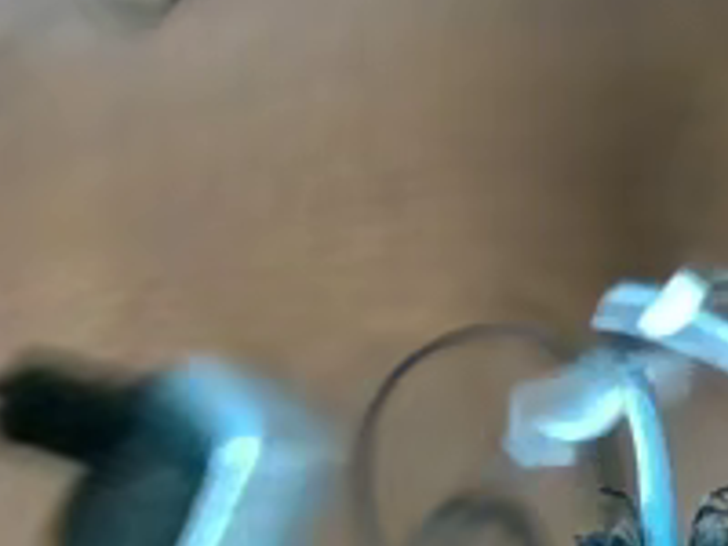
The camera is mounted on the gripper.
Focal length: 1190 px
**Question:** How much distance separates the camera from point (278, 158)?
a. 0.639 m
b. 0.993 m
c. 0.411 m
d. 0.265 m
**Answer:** a. 0.639 m

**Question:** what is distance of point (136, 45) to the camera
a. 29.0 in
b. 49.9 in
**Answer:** a. 29.0 in

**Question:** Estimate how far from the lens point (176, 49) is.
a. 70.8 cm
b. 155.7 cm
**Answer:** a. 70.8 cm

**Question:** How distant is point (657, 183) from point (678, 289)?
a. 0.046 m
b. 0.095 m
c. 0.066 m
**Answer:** a. 0.046 m

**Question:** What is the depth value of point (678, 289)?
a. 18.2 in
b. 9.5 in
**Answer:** a. 18.2 in

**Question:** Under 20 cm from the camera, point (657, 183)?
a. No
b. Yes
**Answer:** a. No

